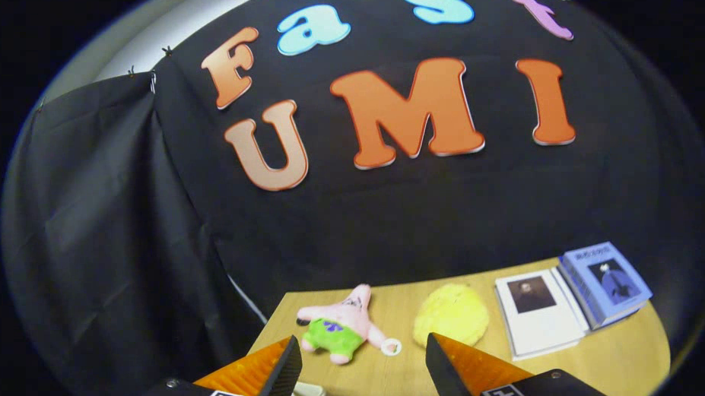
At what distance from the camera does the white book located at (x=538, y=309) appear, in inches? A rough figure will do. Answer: 15 inches.
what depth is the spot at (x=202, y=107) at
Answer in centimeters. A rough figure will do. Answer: 82 centimeters.
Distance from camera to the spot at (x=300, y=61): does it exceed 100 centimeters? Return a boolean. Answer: False
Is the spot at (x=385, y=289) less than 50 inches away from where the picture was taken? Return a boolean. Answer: True
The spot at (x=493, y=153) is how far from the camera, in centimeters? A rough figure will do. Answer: 59 centimeters.
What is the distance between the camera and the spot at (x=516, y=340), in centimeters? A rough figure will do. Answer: 34 centimeters.
